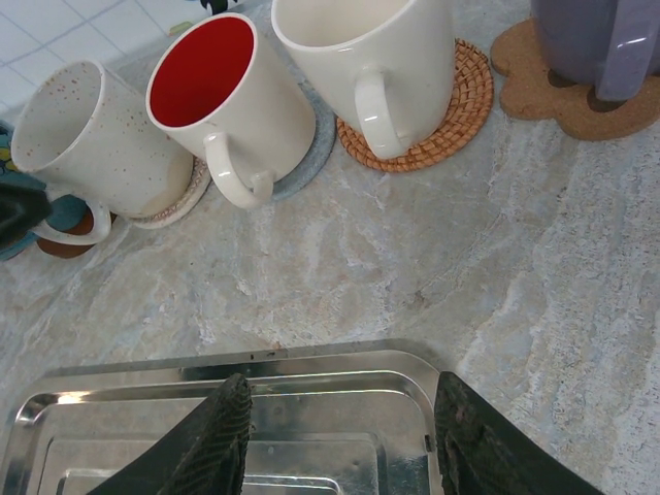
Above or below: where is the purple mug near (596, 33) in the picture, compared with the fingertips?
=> above
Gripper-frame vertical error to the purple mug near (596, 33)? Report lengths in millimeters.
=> up: 81mm
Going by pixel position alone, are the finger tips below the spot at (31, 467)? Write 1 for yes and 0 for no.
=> 0
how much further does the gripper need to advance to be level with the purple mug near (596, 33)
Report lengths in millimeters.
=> 139mm
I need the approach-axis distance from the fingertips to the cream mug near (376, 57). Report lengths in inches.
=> 4.7in
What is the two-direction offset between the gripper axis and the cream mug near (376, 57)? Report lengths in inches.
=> right: 0.6in / up: 2.8in
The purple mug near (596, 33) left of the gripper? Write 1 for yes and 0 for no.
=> 0
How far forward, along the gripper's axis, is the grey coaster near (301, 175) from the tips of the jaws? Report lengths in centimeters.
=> 20.9cm
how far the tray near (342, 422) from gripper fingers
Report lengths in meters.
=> 0.141m
